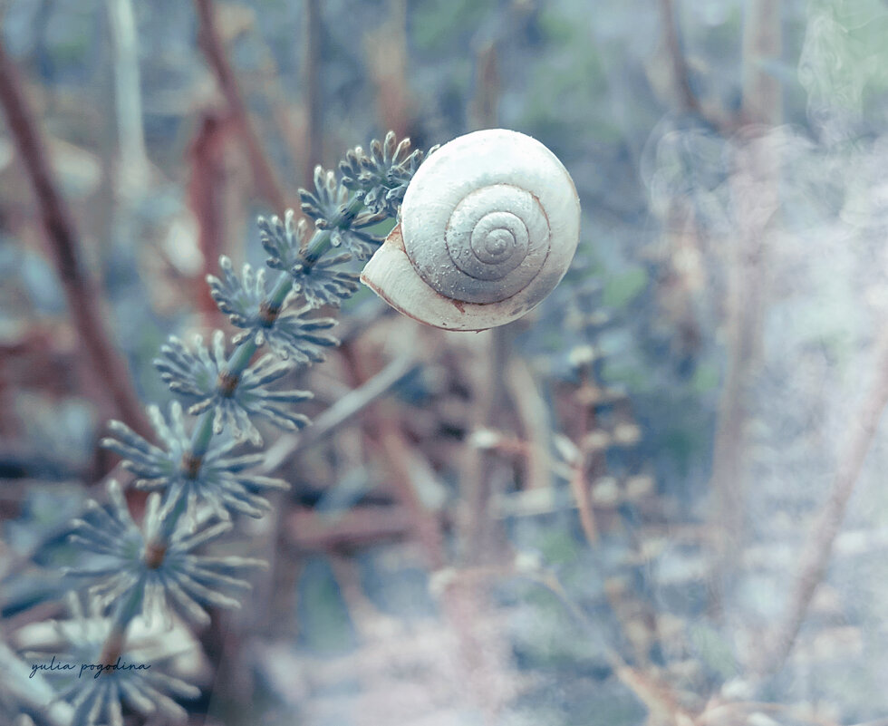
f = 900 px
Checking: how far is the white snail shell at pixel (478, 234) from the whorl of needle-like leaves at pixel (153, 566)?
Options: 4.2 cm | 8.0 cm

4.2 cm

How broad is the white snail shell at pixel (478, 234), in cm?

1.6 cm

